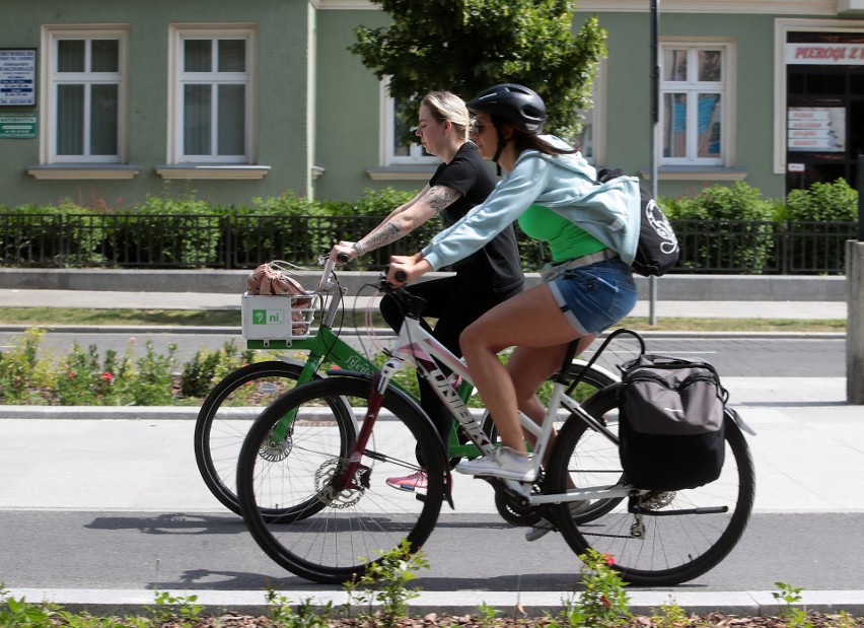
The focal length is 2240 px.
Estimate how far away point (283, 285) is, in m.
9.398
